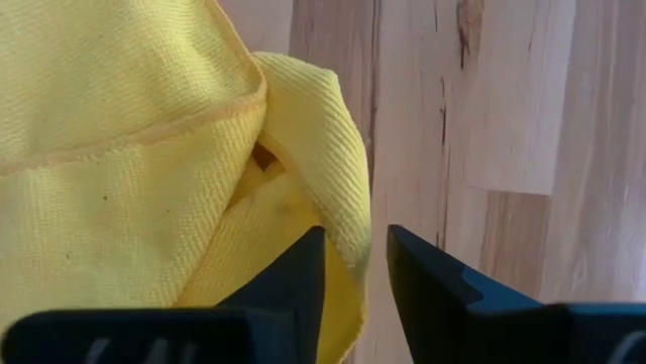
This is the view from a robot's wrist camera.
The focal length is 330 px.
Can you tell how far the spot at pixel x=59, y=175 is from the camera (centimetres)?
13.5 centimetres
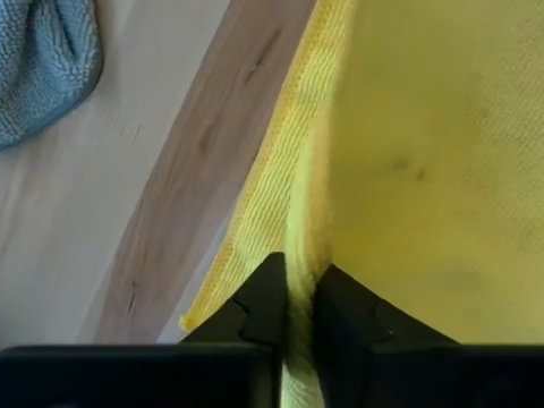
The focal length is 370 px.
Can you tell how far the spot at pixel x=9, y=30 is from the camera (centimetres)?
16.2 centimetres
